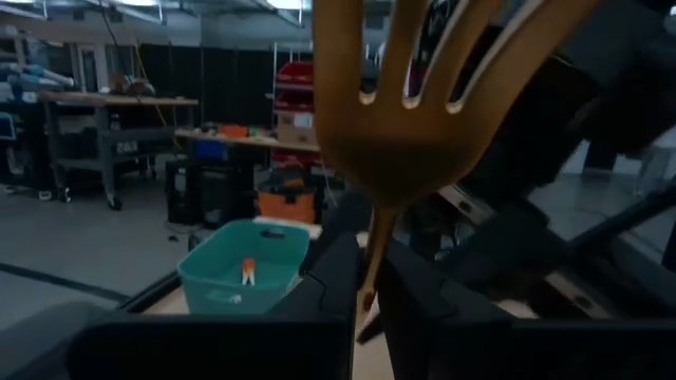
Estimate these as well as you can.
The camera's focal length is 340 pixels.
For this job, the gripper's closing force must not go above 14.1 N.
(1) Which is at less depth: the spot at pixel x=435, y=148 or the spot at pixel x=306, y=105?
Solution: The spot at pixel x=435, y=148.
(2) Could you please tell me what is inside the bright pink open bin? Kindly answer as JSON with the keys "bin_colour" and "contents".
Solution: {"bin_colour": "teal, not pink", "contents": "a small orange and white object"}
(3) Report the depth value at the gold fork at x=407, y=116. I need it in meters.
Solution: 0.07 metres.
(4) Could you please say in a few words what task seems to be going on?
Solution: Gripping and moving a fork
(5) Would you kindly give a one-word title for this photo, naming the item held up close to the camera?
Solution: Fork
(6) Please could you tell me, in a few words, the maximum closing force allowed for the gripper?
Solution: 14.1 N at most
